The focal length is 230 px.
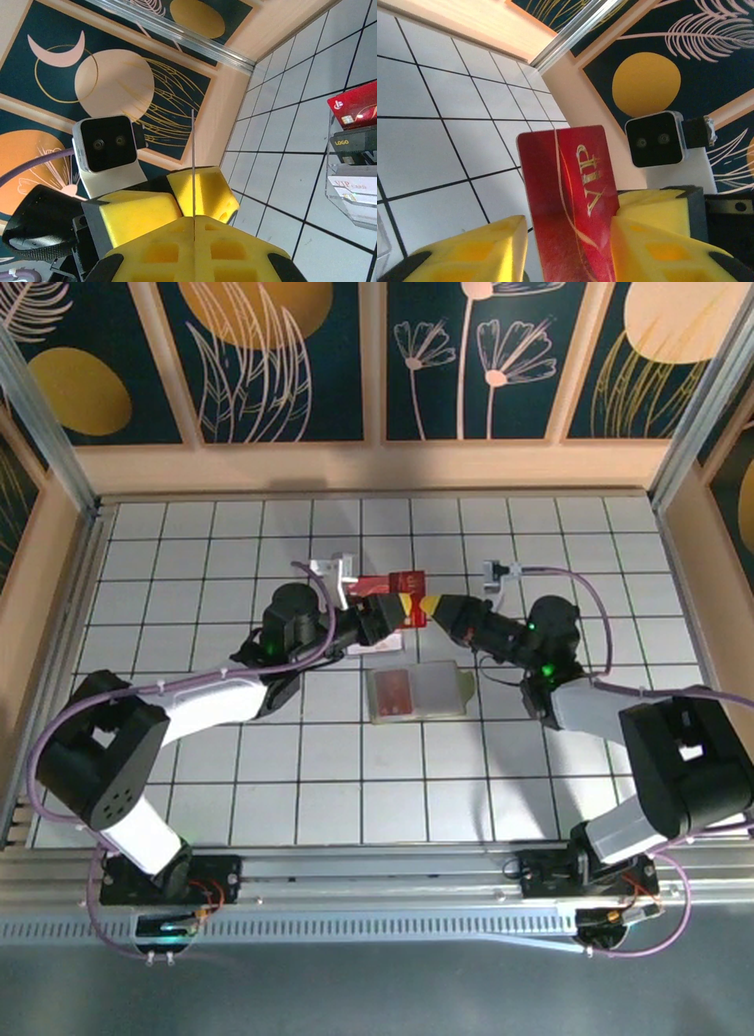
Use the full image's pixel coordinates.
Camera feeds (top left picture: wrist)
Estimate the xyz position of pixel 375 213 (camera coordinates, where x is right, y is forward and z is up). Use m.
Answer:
(0.176, 0.216, -0.067)

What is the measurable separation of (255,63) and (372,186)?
678 millimetres

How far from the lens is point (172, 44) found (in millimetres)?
793

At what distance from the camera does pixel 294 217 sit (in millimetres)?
339

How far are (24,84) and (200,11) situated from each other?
0.576 meters

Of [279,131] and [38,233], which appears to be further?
[279,131]

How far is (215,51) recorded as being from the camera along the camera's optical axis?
798 millimetres

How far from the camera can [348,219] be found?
10.15 inches

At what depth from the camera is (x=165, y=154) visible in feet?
2.557

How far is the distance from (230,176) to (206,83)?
1.175 ft

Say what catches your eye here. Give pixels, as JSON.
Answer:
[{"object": "small clear box", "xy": [352, 195]}]

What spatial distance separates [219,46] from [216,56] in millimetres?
32

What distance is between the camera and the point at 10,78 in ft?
2.310

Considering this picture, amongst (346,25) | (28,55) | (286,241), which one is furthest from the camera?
(28,55)

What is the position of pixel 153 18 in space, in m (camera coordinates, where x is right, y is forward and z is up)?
(-0.117, 0.761, 0.413)

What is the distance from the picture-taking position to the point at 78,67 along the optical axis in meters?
0.738

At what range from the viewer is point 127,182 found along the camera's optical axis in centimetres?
19.1

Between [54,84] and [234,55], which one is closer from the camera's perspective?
[54,84]
